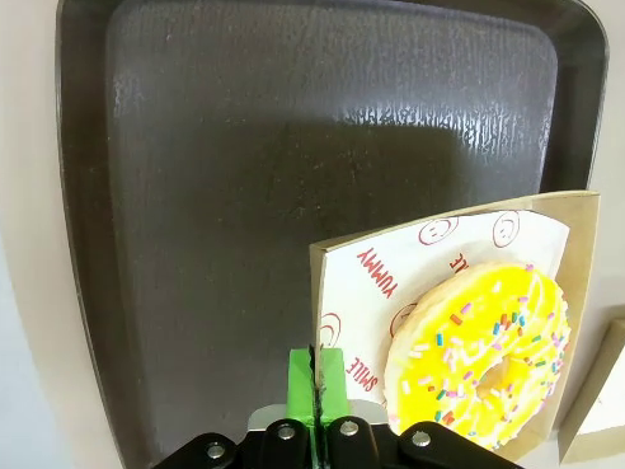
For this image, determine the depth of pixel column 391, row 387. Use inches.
roughly 6.2 inches

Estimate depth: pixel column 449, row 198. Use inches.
roughly 10.0 inches

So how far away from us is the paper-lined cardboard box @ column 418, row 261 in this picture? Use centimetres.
roughly 15.0 centimetres

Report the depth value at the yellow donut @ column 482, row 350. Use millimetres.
roughly 160 millimetres

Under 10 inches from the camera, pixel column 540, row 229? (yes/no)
yes

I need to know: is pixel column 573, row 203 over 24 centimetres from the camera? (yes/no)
no

